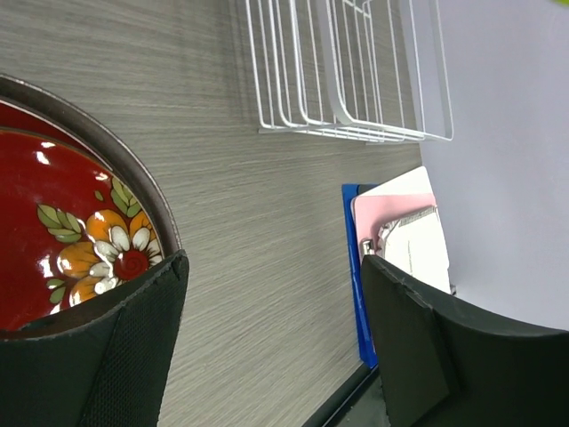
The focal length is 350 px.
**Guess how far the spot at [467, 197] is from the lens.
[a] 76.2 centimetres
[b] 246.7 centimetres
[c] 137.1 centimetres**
a

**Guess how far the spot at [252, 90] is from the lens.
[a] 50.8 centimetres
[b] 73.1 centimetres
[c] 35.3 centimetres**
c

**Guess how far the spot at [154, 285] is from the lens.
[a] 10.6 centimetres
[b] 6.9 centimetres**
a

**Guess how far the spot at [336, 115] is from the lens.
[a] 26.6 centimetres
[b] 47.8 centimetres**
a

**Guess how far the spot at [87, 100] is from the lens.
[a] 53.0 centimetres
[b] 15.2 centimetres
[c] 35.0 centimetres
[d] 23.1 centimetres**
d

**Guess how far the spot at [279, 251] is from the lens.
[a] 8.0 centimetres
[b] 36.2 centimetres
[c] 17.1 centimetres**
b

